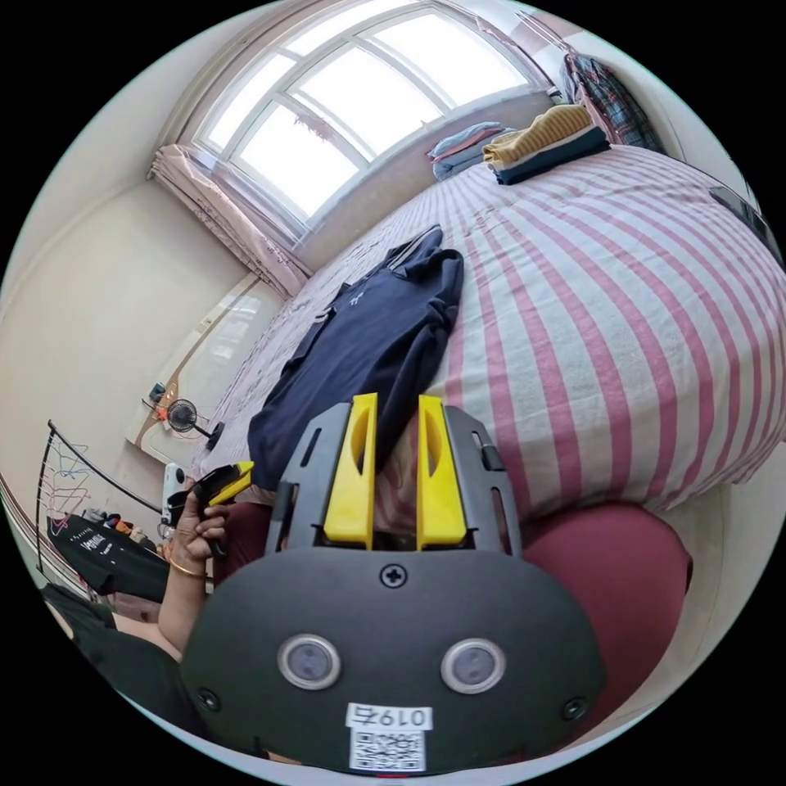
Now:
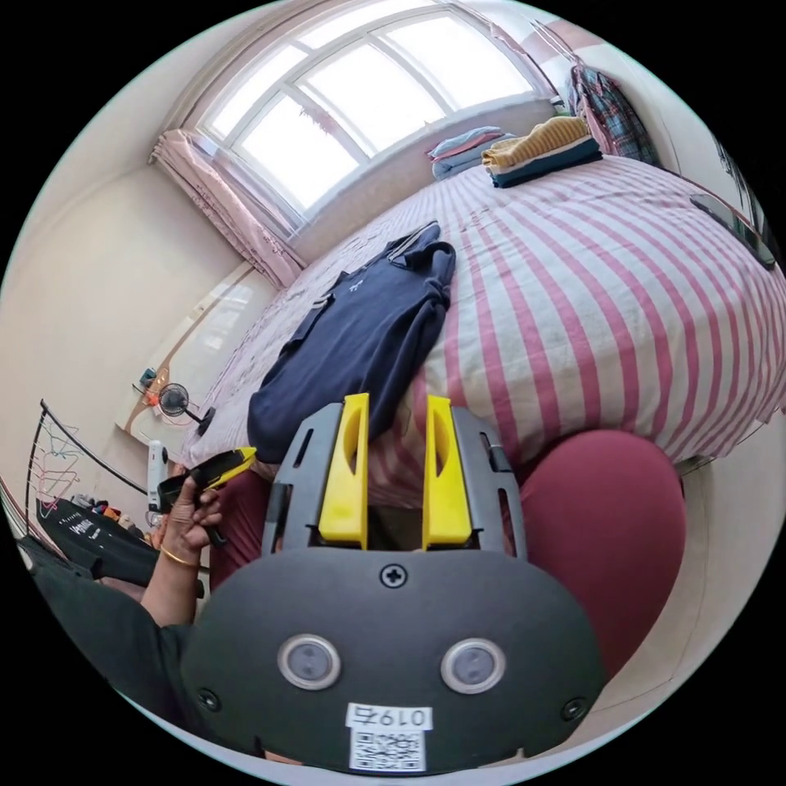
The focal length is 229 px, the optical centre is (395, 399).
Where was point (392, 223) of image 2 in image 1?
[394, 229]
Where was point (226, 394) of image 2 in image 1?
[234, 409]
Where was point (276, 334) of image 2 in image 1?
[281, 347]
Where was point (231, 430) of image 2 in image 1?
[236, 449]
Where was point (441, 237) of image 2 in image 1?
[444, 244]
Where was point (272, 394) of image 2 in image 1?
[274, 415]
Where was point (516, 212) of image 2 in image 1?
[525, 211]
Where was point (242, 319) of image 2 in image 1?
[251, 329]
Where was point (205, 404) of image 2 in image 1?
[215, 418]
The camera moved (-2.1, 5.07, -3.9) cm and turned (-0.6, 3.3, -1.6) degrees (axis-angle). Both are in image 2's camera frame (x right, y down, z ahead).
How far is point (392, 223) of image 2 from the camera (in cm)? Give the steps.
In image 1: (394, 229)
Lens distortion: too large to triangulate
Depth ~ 113.0 cm
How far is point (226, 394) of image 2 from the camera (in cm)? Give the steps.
In image 1: (234, 409)
Lens distortion: too large to triangulate
Depth ~ 128.8 cm
